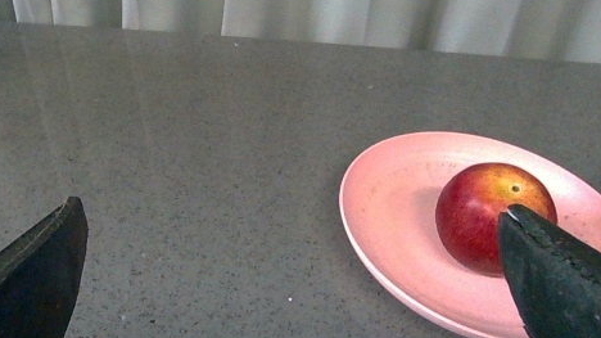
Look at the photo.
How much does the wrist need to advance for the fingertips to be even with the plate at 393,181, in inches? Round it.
around 12in
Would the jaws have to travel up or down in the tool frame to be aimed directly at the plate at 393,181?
down
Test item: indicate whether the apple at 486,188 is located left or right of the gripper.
right
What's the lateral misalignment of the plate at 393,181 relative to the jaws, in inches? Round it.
right by 5in
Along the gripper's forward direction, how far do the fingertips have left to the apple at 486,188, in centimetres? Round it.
around 21cm
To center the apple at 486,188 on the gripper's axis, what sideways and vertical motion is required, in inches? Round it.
right by 7in, down by 6in
